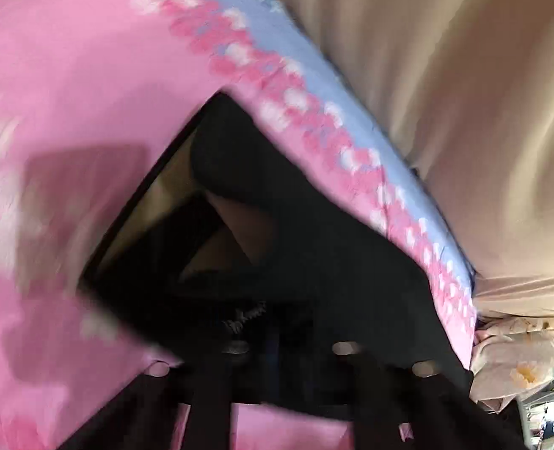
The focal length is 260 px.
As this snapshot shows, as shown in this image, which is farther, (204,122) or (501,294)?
(501,294)

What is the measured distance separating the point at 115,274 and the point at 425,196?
0.575 metres

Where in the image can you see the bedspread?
[81,82]

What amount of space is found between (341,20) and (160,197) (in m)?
0.358

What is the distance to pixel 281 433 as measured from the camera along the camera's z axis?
0.157 meters

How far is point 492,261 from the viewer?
50.3cm

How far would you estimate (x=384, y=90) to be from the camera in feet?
1.151

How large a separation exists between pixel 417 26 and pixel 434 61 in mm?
58

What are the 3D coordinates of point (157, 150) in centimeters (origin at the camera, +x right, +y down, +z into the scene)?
(-8.1, -5.1, 15.8)

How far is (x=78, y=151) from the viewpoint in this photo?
12.0cm

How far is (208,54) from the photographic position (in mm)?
210

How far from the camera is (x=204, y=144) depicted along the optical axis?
158 millimetres

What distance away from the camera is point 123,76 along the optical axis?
0.483 feet

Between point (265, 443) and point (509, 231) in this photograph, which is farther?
point (509, 231)

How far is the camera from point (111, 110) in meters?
0.139

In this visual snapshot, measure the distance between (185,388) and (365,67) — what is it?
1.432 ft

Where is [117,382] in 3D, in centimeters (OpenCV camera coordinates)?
(-8.9, 8.5, 10.3)

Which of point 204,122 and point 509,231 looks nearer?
point 204,122

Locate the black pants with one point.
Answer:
(335,230)
